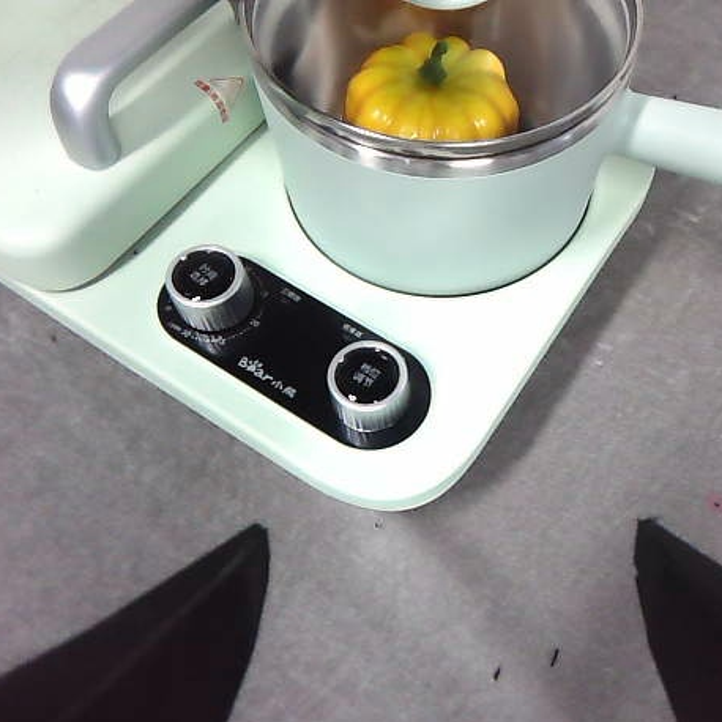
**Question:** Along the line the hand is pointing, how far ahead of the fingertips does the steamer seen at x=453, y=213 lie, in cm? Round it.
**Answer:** 18 centimeters.

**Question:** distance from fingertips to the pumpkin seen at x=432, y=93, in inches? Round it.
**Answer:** 10 inches.

